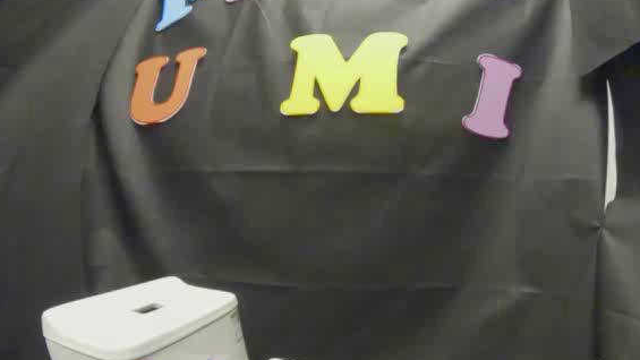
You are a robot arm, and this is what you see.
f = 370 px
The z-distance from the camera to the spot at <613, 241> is 72 cm.
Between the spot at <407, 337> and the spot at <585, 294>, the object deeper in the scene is the spot at <407, 337>.
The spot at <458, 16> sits 106 cm from the camera.
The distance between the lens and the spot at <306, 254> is 114 cm.
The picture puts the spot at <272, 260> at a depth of 117 cm.
